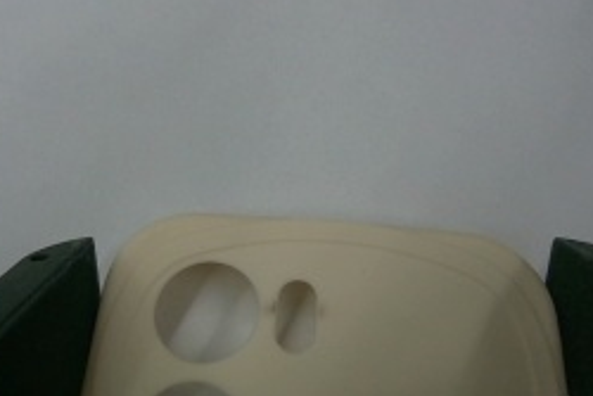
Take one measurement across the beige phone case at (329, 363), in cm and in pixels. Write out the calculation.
Physical size ≈ 7.6 cm
Opposite edges: (91, 363), (560, 363)
Size in pixels = 560 − 91 = 469 px
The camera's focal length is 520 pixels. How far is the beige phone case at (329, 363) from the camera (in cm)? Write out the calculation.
Depth = focal length × physical size ÷ size in pixels = 520 × 7.6 ÷ 469 = 8.4 cm
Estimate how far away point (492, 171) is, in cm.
11.5
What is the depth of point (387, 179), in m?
0.115
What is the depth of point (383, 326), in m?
0.084
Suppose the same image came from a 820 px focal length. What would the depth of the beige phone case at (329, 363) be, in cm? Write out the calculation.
Depth = focal length × physical size ÷ size in pixels = 820 × 7.6 ÷ 469 = 13.3 cm
